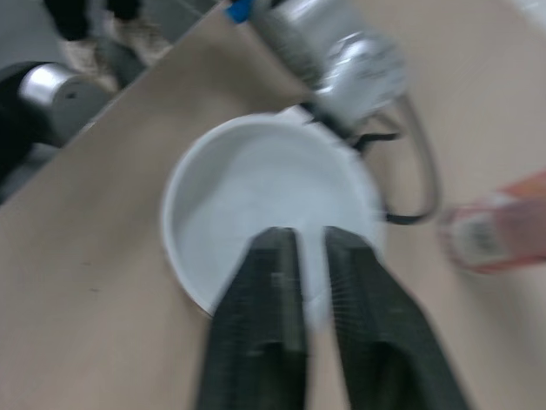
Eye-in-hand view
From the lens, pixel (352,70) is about 20 centimetres away.
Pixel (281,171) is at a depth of 13 centimetres.
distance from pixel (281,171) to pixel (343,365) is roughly 8 centimetres
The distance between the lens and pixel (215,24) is 30 centimetres.
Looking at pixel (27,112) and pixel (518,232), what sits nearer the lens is pixel (518,232).
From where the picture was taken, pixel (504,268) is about 27 centimetres away.
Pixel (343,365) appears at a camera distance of 7 centimetres.
